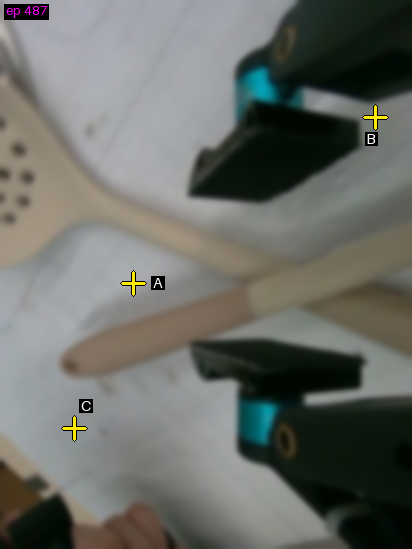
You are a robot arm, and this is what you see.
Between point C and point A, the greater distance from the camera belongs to point C.
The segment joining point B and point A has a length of 13.2 centimeters.
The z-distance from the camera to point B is 12.8 centimeters.
